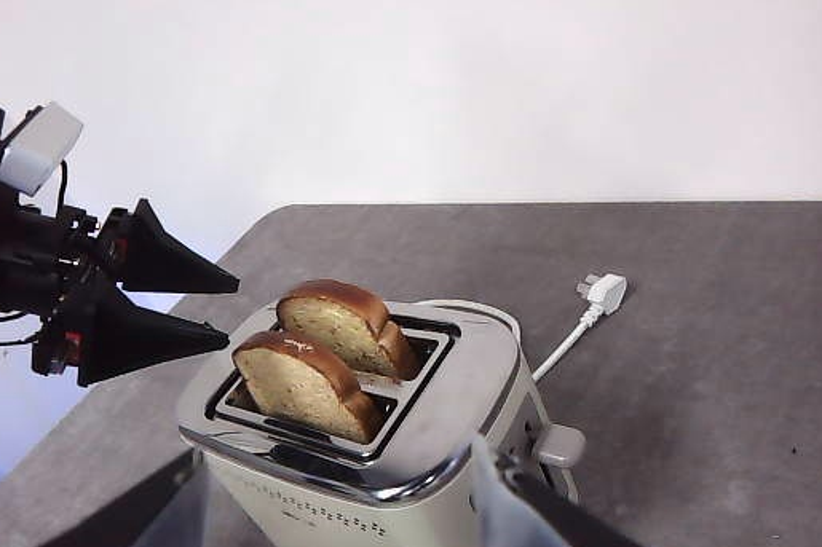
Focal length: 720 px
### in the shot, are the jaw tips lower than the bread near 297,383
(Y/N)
Y.

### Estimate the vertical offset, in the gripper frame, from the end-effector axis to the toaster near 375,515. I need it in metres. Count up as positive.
-0.177

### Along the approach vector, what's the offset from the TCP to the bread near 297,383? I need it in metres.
0.296

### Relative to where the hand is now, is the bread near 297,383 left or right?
left

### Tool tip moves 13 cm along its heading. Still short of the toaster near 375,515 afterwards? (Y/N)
Y.

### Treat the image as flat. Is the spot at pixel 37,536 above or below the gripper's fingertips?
Below.

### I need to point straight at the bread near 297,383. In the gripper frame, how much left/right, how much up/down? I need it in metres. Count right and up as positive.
(-0.029, -0.126)

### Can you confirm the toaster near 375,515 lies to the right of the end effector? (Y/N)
Y.

